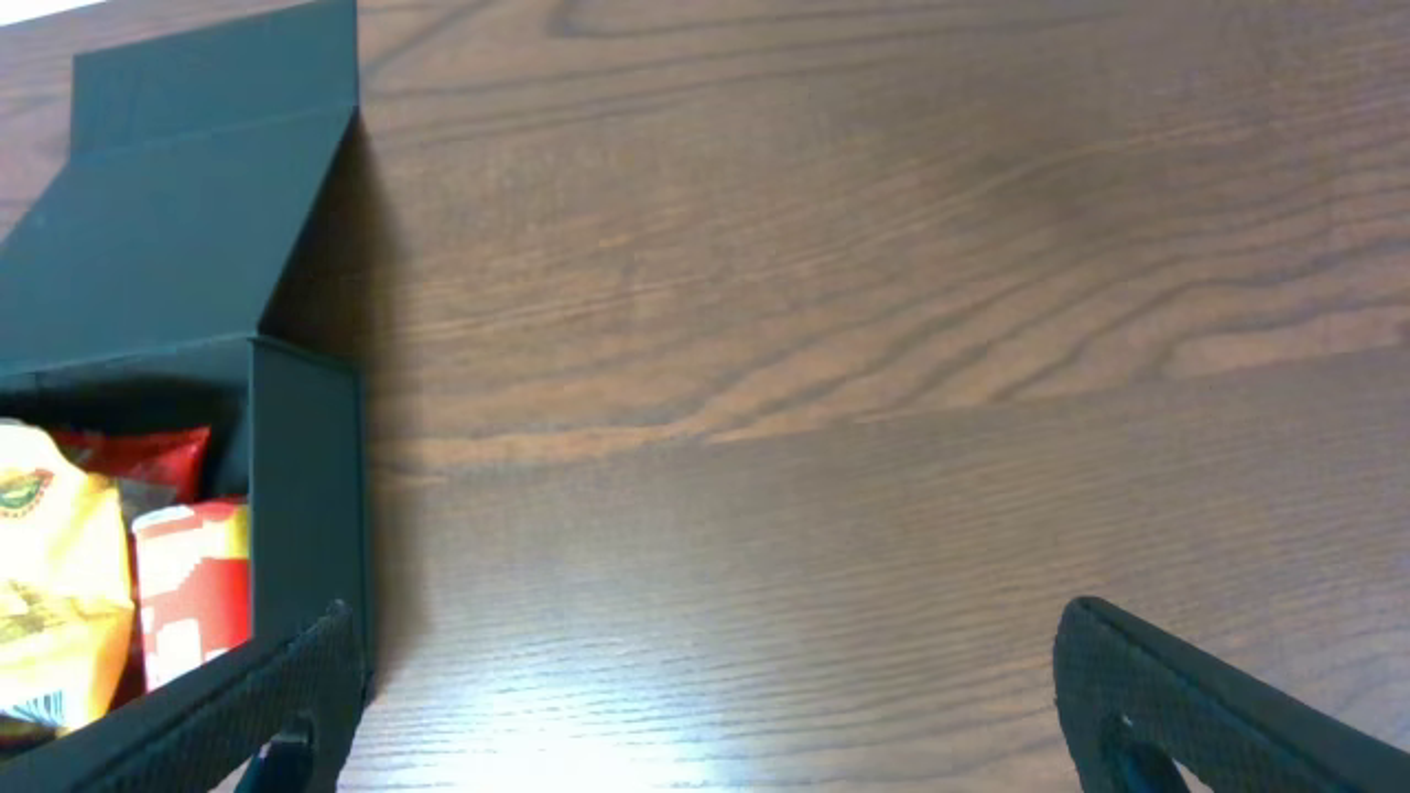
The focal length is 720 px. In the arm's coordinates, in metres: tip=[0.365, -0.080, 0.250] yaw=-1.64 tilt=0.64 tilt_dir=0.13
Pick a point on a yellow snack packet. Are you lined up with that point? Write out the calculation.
Yellow snack packet: pixel (67, 584)
Where the gripper would land if lowered straight down: (779, 567)
Error right in the picture ~ -0.331 m
Error up in the picture ~ -0.009 m
Picture right, in the arm's axes = (cos(yaw), sin(yaw)) = (cos(-1.64), sin(-1.64)) = (-0.069, -0.998)
Picture up, in the arm's axes = (-sin(yaw), cos(yaw)) = (0.998, -0.069)
Move = error right * picture right + error up * picture up = -0.331 * (-0.069, -0.998) + (-0.009) * (0.998, -0.069) = (0.014, 0.331) m
Goal = tip + move = (0.365, -0.080) + (0.014, 0.331) = (0.379, 0.251) m
Distance to move = sqrt(0.014**2 + 0.331**2) = 0.331 m
Lined up (within 0.02 m)? 0.331 >= 0.02, so no
